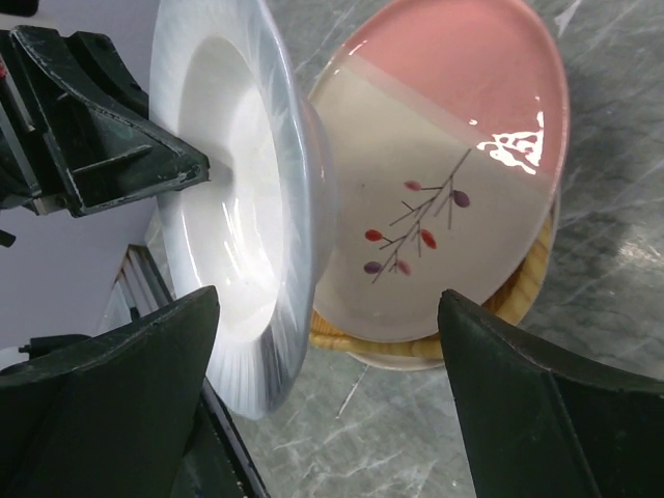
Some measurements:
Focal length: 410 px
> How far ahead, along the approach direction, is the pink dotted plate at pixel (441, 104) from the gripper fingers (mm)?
About 123 millimetres.
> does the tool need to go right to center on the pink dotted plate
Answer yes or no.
Yes
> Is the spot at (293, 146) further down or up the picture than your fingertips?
Up.
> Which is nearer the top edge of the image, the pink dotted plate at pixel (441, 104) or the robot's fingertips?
The pink dotted plate at pixel (441, 104).
